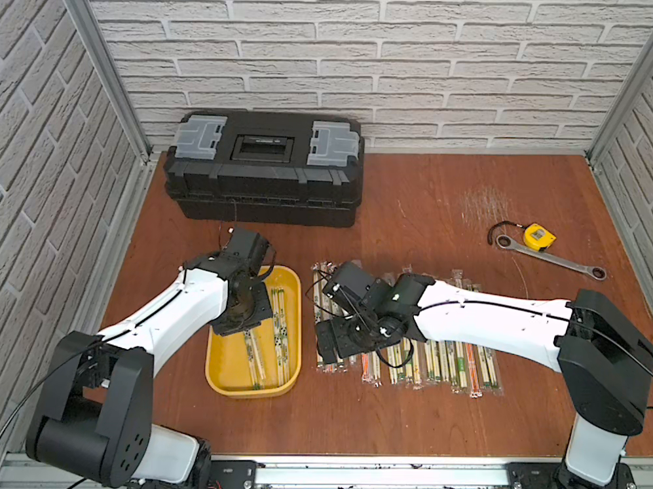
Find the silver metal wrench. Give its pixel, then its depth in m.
(507, 243), 1.053 m
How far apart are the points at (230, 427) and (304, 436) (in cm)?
13.0
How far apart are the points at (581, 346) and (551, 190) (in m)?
0.768
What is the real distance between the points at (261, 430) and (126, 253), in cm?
49.5
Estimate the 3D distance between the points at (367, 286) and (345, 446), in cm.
32.4
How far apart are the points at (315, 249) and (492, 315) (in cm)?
56.5
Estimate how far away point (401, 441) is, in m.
0.808
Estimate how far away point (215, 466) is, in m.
0.770
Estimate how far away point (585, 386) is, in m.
0.461
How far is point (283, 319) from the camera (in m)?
0.934
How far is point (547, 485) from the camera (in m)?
0.753
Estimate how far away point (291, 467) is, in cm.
78.7
